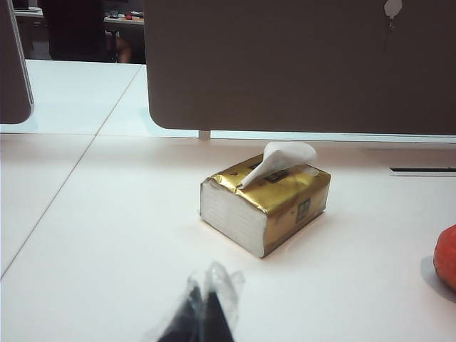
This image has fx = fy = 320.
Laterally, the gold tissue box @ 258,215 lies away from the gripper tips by 33mm right.
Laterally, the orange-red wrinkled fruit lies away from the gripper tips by 209mm right.
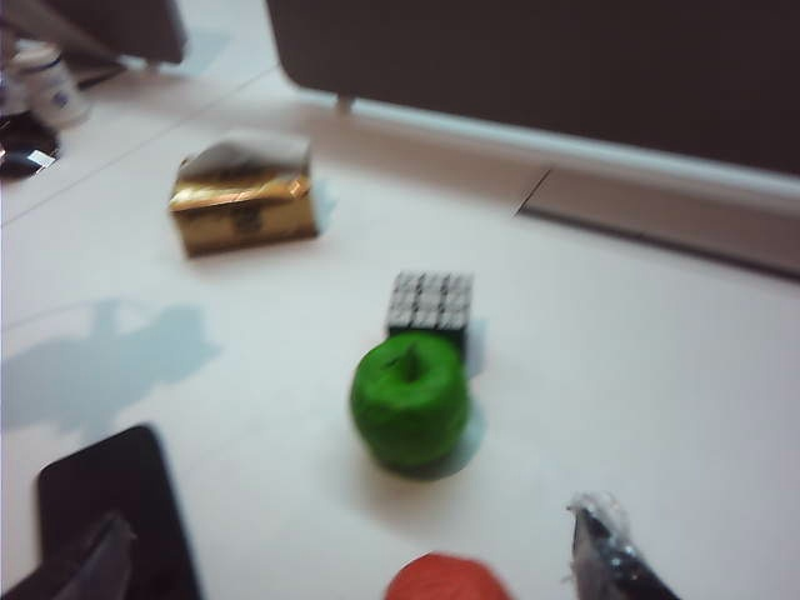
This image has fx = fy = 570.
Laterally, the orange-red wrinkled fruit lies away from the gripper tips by 19mm right.
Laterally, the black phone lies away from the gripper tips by 191mm left.
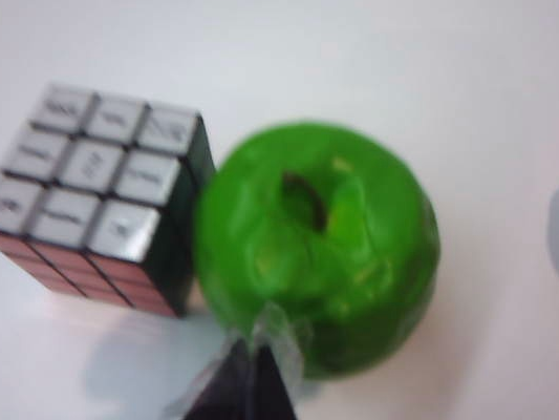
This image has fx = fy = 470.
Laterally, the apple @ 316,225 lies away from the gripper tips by 14mm right.
